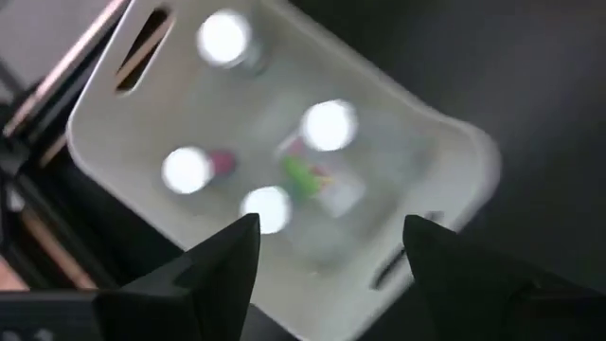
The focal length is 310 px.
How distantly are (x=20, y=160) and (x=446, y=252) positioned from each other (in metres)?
0.323

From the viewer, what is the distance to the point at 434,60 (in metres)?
0.216

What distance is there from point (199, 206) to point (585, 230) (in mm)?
276

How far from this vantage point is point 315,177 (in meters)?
0.238

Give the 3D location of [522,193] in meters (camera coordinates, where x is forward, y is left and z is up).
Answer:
(0.219, -0.156, -0.015)

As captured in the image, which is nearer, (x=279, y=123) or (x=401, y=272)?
(x=401, y=272)

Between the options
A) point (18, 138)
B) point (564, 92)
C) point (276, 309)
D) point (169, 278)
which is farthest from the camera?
point (18, 138)

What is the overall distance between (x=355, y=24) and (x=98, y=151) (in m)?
0.191

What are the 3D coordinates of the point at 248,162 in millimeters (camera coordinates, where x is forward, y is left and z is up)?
(244, 45, 9)

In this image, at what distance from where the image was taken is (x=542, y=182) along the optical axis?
0.707 feet

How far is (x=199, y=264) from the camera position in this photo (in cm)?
6.8

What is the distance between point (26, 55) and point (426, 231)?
35.5 cm

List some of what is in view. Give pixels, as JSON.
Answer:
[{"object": "clear bin", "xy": [123, 142]}]

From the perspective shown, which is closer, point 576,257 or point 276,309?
point 276,309

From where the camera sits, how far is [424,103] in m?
0.221

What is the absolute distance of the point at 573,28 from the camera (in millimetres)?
200

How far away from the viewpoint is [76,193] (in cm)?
27.7

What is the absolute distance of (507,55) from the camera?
0.208 meters
